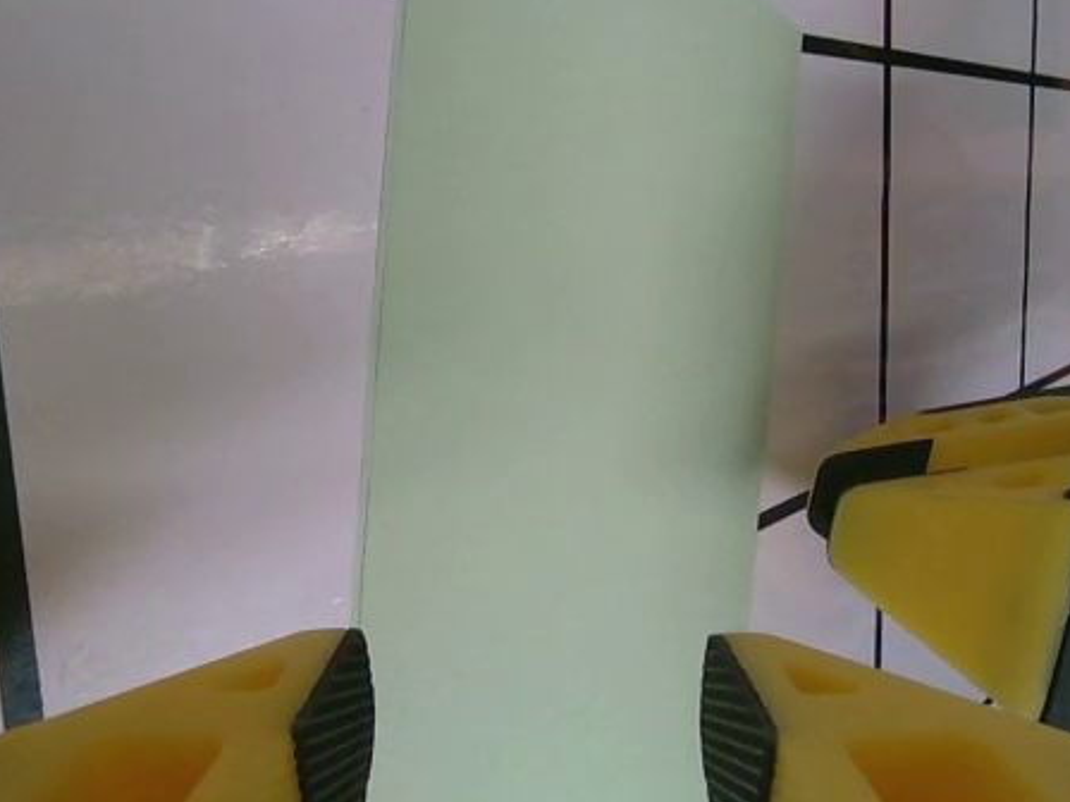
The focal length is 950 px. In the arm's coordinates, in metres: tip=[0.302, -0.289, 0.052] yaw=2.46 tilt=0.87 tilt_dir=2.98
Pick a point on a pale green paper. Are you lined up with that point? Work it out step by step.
Pale green paper: pixel (593, 99)
Spot straight below the gripper: (302, 573)
Gap right in the image: about 0.055 m
Gap up in the image: about 0.068 m
Image right, in the arm's axes = (cos(yaw), sin(yaw)) = (cos(2.46), sin(2.46)) = (-0.777, 0.630)
Image up, in the arm's axes = (-sin(yaw), cos(yaw)) = (-0.630, -0.777)
Move = gap right * image right + gap up * image up = 0.055 * (-0.777, 0.630) + 0.068 * (-0.630, -0.777) = (-0.086, -0.018) m
Goal = tip + move = (0.302, -0.289) + (-0.086, -0.018) = (0.216, -0.307) m
Length of the move = sqrt((-0.086)^2 + (-0.018)^2) = 0.088 m
Lined up (within 0.02 m)? 0.088 >= 0.02, so no
